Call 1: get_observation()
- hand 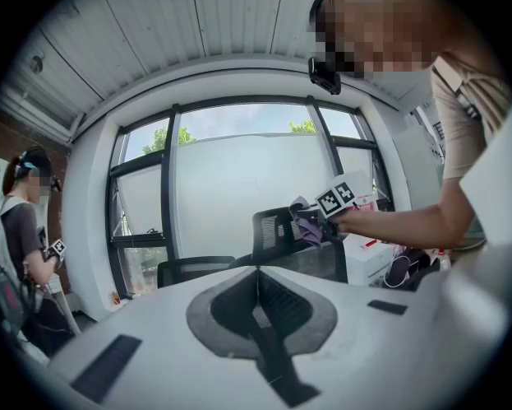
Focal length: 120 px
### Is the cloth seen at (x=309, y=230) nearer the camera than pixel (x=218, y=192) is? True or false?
True.

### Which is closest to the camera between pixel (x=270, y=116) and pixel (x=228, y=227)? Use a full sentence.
Comparing how far pixel (x=270, y=116) and pixel (x=228, y=227) are from the camera, the nearer is pixel (x=228, y=227).

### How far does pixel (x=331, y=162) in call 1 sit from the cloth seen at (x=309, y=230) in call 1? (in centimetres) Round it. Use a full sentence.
The distance from the cloth seen at (x=309, y=230) in call 1 to pixel (x=331, y=162) in call 1 is 112 cm.

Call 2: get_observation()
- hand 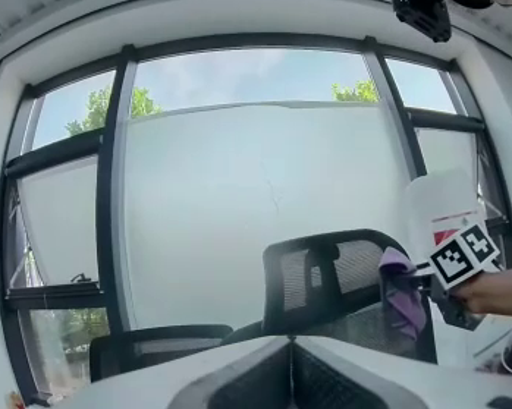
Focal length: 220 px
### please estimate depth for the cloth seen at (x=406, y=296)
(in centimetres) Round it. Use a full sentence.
In camera coordinates, the cloth seen at (x=406, y=296) has a depth of 35 cm.

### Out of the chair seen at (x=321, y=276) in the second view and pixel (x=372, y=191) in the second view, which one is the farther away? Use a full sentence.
Comparing the chair seen at (x=321, y=276) in the second view with pixel (x=372, y=191) in the second view, the object at greater depth is pixel (x=372, y=191) in the second view.

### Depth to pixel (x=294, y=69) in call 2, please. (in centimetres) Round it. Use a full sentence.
Pixel (x=294, y=69) in call 2 lies at roughly 135 cm from the camera.

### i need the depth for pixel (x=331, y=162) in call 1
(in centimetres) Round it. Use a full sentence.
The camera sees pixel (x=331, y=162) in call 1 at a depth of 118 cm.

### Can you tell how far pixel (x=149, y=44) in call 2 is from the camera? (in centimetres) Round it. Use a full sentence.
The z-distance from the camera to pixel (x=149, y=44) in call 2 is 130 cm.

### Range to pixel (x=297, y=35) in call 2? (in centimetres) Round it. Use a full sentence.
The depth of pixel (x=297, y=35) in call 2 is 135 cm.

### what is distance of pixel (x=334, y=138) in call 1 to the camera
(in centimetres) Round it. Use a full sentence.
Pixel (x=334, y=138) in call 1 sits 118 cm from the camera.

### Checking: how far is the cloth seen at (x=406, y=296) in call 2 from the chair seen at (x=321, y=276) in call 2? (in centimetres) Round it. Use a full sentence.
Taking depth into account, the cloth seen at (x=406, y=296) in call 2 and the chair seen at (x=321, y=276) in call 2 are 18 cm apart.

